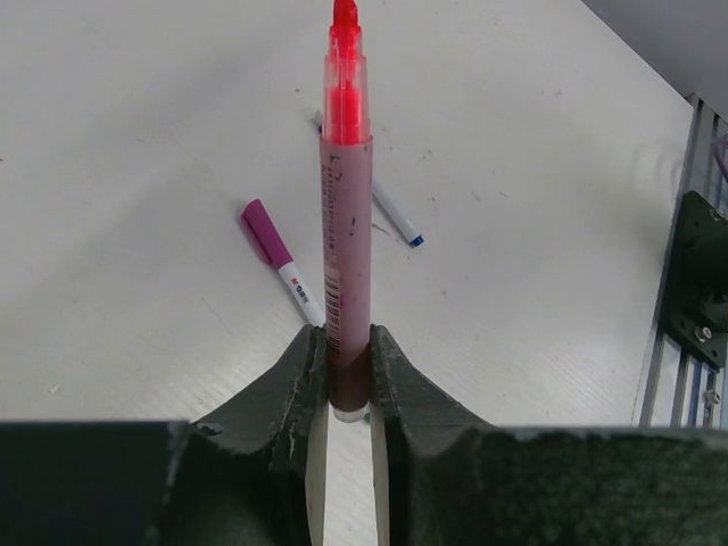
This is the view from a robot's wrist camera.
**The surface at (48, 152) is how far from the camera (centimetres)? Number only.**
24.4

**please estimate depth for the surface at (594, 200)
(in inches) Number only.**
17.4

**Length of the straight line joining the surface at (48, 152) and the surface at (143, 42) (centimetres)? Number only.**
9.8

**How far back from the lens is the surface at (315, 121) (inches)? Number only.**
13.1

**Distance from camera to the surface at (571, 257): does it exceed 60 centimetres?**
No.

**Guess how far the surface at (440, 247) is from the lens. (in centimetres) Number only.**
33.7

